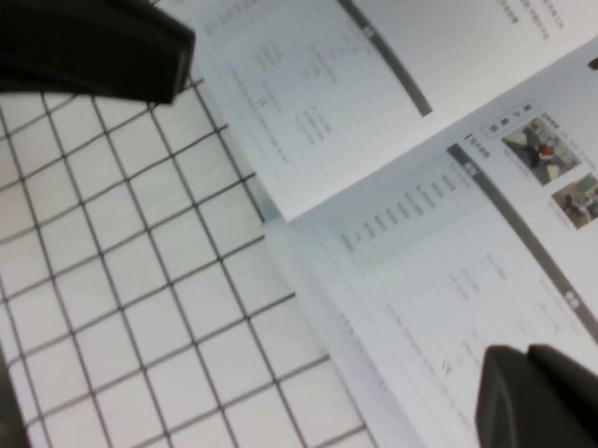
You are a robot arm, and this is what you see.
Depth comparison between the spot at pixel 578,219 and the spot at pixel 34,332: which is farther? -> the spot at pixel 34,332
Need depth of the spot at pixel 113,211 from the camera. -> ~16.7 in
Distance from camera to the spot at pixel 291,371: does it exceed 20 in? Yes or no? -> no
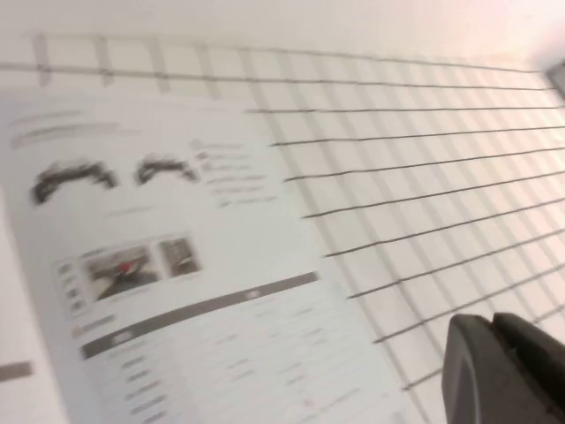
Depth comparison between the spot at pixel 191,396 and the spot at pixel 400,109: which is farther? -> the spot at pixel 400,109
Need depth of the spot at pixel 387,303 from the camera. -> ~18.9 in
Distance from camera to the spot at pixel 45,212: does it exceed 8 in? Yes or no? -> yes
